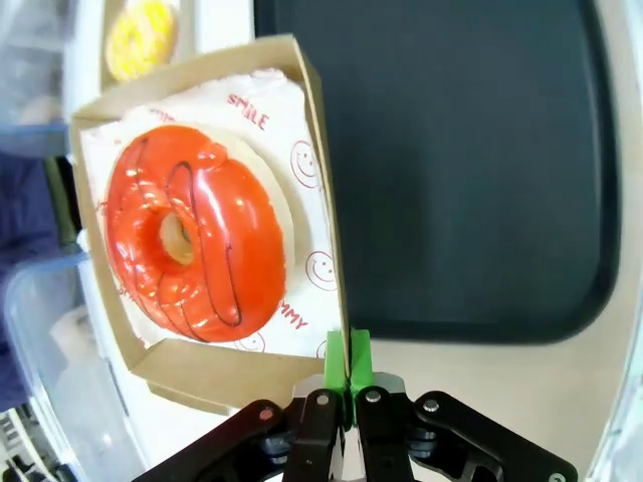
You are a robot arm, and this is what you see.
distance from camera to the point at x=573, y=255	216 millimeters
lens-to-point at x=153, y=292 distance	130 millimeters
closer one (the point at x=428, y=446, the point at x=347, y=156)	the point at x=428, y=446
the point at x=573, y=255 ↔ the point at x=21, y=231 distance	633 millimeters
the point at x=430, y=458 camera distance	88 millimeters
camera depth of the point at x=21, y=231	393 millimeters
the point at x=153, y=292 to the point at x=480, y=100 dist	232 millimeters
